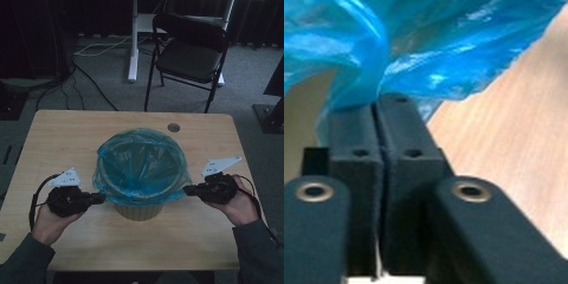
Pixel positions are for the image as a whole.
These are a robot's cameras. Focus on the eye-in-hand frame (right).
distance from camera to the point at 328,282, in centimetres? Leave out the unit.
5.2
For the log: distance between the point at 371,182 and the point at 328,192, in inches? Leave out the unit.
0.4
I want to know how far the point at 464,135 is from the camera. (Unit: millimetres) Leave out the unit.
321
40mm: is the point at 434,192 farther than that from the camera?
yes
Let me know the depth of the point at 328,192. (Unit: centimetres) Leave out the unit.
7.2
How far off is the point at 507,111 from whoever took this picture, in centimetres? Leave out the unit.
35.5
